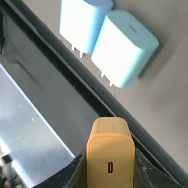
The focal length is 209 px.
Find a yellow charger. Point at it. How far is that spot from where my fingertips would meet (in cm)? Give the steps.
Where the fingertips would meet: at (111, 152), depth ≈ 14.9 cm
Yellow charger: at (108, 138), depth ≈ 11.6 cm
Ahead = object depth - fingertip depth = 11.6 - 14.9 = -3.3 cm
Right of the fingertips ≈ -0.1 cm
Down from the fingertips ≈ -1.2 cm
Distance = sqrt(ahead^2 + right^2 + down^2) = sqrt((-3.3)^2 + (-0.1)^2 + (-1.2)^2) = 3.5 cm
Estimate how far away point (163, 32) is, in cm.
15.4
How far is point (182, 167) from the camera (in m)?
0.201
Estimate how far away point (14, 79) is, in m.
0.381
